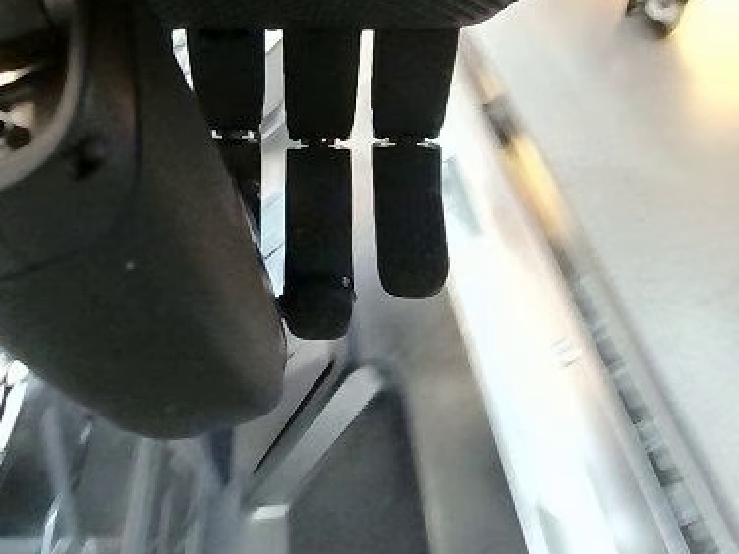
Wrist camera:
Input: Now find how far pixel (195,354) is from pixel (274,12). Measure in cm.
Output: It comes to 4.3 centimetres.
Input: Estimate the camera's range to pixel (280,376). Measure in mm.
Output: Looks like 85 millimetres.
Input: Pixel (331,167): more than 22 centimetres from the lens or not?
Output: No
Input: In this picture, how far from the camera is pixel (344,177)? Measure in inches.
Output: Its depth is about 5.8 inches.
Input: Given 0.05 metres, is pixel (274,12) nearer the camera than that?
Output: No
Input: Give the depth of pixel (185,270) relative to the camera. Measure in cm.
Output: About 5.8 centimetres from the camera.
